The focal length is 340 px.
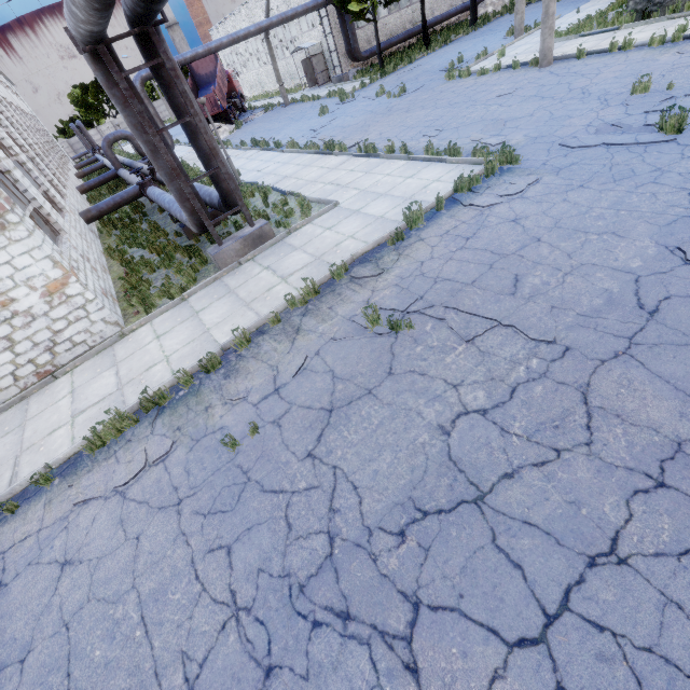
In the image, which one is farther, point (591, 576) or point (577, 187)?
point (577, 187)

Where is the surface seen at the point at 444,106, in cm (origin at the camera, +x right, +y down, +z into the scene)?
(411, -983, 1420)

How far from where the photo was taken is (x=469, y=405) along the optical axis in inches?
167

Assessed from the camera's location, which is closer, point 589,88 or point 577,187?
point 577,187

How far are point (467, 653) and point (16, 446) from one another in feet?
27.0

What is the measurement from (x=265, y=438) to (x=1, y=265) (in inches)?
271

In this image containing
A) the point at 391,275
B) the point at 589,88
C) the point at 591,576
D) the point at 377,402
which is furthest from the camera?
the point at 589,88

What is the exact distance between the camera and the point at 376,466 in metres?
4.06

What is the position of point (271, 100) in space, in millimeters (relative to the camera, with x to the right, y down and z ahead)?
(-7934, -26233, 37062)

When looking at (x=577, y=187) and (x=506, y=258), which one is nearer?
(x=506, y=258)

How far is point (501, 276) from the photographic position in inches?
226

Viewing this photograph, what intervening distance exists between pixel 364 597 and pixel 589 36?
22.2 metres

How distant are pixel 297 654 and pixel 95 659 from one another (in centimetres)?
224

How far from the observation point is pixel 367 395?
485cm

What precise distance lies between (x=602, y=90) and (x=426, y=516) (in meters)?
13.2

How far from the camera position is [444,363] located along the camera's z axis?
15.8 ft

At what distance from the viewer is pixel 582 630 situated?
2619 mm

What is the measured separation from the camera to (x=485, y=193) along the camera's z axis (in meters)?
7.91

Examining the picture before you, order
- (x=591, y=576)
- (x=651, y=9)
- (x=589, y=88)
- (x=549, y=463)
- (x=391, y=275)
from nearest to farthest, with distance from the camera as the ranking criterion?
(x=591, y=576), (x=549, y=463), (x=391, y=275), (x=589, y=88), (x=651, y=9)

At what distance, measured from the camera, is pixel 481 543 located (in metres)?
3.20

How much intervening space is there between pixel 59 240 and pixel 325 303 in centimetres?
836

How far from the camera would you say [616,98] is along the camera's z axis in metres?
9.39

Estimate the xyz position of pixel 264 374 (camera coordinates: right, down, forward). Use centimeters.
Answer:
(-135, 50, 579)
